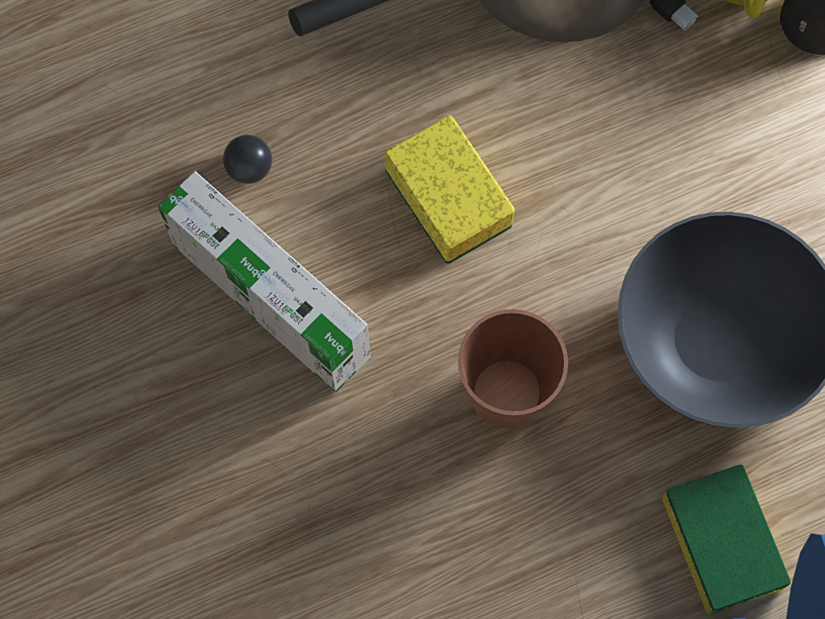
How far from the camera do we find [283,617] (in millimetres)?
1254

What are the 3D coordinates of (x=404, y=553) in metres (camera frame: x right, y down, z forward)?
(-0.006, 0.186, 1.269)

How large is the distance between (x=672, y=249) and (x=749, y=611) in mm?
284

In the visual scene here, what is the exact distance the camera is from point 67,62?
4.583ft

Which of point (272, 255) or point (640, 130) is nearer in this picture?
point (272, 255)

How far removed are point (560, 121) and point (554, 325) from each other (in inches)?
6.97

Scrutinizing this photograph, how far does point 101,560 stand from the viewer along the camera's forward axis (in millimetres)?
1268

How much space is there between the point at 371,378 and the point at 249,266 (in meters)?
0.140

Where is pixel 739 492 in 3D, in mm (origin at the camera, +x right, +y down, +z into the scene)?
(246, 138, 1254)

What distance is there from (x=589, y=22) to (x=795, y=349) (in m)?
0.316

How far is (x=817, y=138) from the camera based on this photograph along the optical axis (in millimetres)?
1374

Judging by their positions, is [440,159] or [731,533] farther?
[440,159]

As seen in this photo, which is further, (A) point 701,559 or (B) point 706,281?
(B) point 706,281

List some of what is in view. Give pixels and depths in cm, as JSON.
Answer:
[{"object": "ball", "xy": [247, 159], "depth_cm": 132.8}, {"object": "plug", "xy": [674, 12], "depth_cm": 139.5}]

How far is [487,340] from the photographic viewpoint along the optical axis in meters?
1.266

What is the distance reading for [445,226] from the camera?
4.296 ft

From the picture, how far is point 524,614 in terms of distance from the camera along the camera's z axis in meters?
1.255

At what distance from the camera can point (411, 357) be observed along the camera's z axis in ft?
4.320
